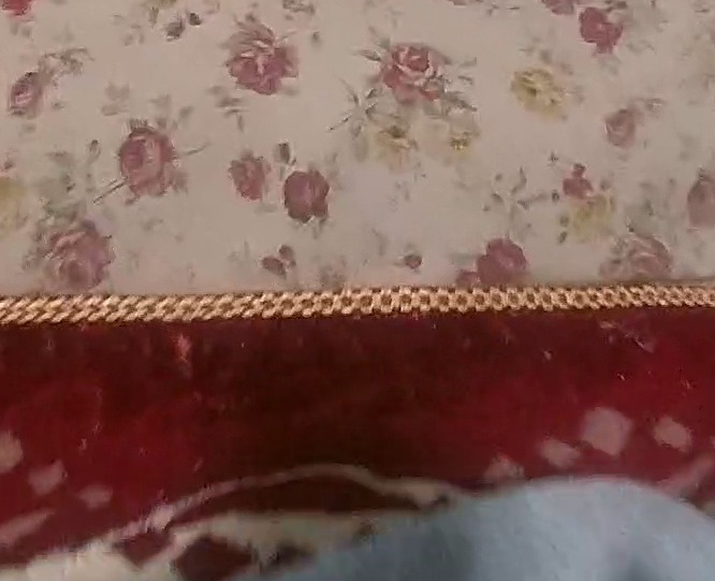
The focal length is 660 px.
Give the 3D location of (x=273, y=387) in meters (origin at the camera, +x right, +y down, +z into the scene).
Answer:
(-0.036, 0.040, 0.276)

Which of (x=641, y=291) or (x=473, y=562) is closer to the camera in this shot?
(x=473, y=562)

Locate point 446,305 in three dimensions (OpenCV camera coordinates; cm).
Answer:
(3.9, 0.7, 29.2)

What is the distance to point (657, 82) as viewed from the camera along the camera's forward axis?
0.945 feet

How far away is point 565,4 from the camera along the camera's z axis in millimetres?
276

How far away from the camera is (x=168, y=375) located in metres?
0.270

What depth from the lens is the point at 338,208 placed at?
0.277 meters

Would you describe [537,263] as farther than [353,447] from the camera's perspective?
Yes

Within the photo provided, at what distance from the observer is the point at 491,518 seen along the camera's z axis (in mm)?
169

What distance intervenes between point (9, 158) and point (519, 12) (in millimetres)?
225

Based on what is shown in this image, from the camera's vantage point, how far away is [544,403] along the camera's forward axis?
0.285m

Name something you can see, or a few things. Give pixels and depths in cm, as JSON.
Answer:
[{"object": "floral quilt", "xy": [454, 16], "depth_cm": 26.9}]

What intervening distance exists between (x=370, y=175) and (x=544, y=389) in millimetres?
123

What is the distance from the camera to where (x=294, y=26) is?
260mm

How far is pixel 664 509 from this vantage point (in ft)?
0.572

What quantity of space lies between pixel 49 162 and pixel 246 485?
155mm

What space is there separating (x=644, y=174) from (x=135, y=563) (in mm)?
275

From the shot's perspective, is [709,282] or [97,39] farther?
[709,282]
